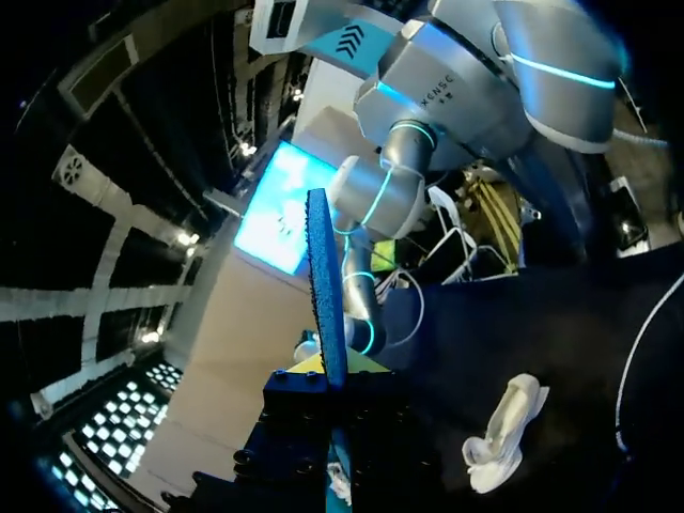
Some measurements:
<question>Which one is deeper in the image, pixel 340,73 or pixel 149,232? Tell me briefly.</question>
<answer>Pixel 149,232 sits farther back.</answer>
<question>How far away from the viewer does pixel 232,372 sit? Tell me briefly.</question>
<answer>The depth is 2.26 metres.</answer>
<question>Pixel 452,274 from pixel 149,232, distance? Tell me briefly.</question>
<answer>The distance is about 5.59 metres.</answer>
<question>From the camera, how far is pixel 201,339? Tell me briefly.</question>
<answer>Somewhere near 2.16 metres.</answer>
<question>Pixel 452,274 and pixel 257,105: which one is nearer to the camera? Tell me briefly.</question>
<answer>Pixel 452,274, by the look of it.</answer>
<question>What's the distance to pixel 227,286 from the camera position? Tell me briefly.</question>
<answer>2.20 metres or so.</answer>
